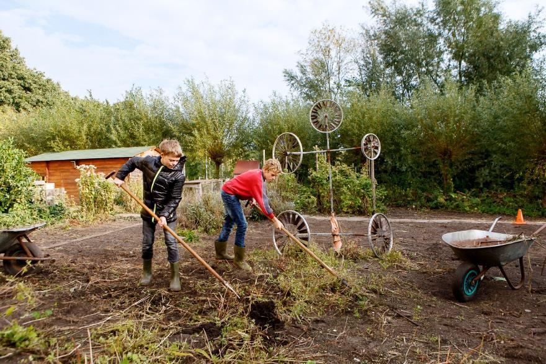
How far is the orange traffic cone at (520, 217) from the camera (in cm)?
725.8
